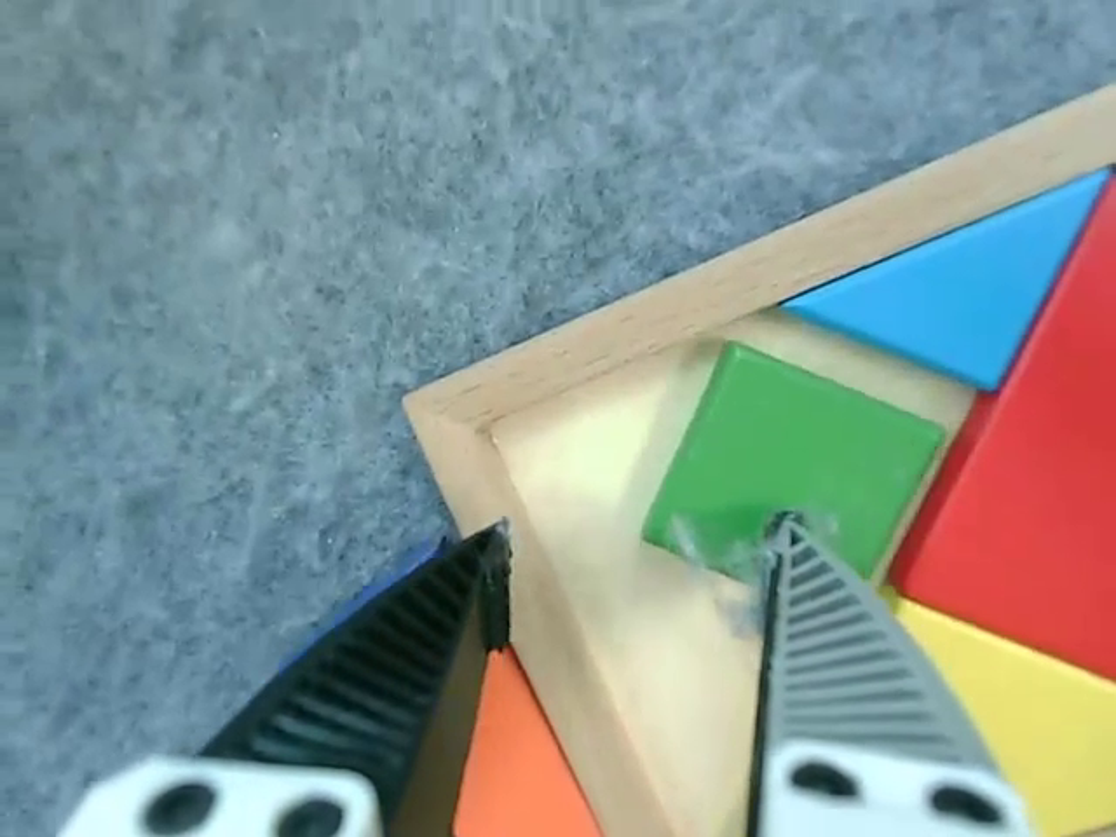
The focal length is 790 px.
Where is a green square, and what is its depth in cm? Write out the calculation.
Position in the image: (796, 455)
Edges: (684, 438), (899, 526)
Span in pixels = √((899 − 684)² + (526 − 438)²) = 232 px
Real span ≈ 3.5 cm
Depth = focal length × real span ÷ span in pixels = 790 × 3.5 ÷ 232 = 11.9 cm
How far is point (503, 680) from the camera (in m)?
0.136
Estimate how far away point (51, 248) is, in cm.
13.8
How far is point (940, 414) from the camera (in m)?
0.124
